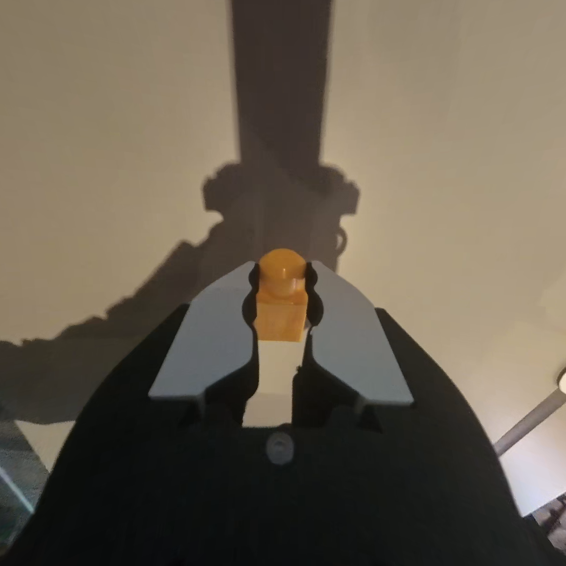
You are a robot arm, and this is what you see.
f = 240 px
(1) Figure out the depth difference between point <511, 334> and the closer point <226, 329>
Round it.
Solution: 13 cm.
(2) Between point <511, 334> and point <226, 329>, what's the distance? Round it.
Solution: Straight line: 26 cm.
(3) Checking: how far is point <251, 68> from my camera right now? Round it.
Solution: The depth is 12 cm.
